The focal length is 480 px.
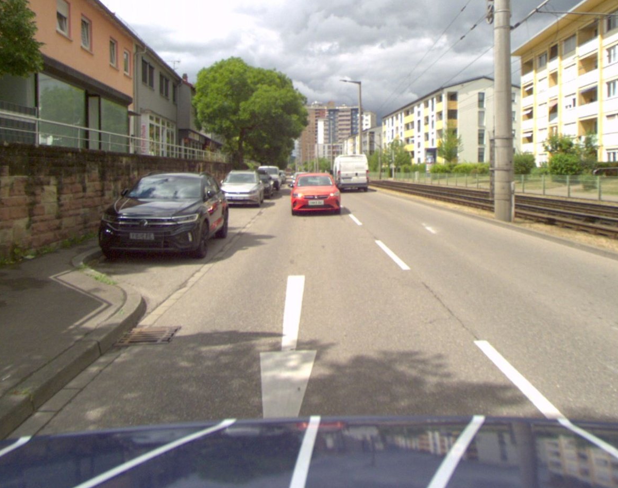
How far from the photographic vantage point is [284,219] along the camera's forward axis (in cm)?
1654

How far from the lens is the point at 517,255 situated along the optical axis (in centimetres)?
895

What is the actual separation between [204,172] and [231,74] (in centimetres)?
1123

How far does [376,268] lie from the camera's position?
8.27 meters

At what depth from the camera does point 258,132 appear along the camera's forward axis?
29.2 meters

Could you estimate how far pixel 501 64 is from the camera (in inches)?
490

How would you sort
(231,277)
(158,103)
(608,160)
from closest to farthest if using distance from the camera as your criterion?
1. (231,277)
2. (158,103)
3. (608,160)

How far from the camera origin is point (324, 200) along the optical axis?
16173 mm

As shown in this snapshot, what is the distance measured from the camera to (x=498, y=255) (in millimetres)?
9043

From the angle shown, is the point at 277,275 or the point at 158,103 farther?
the point at 158,103

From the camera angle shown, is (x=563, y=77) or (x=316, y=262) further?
(x=563, y=77)

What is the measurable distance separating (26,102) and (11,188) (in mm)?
7275

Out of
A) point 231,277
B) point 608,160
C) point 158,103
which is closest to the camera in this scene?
point 231,277

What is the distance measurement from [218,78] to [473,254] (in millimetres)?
25842

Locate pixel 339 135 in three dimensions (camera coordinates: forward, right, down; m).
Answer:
(74.95, 4.95, -17.40)

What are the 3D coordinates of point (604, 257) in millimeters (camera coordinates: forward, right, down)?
(8099, 4947, 203)

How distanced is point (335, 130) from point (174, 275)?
69068mm

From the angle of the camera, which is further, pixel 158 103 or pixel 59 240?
pixel 158 103

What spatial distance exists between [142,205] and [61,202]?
1.49 meters

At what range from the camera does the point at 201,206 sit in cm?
919

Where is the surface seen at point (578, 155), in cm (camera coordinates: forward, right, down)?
(3404, 1950, -642)

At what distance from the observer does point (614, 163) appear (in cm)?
3393

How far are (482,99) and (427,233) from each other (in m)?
65.1
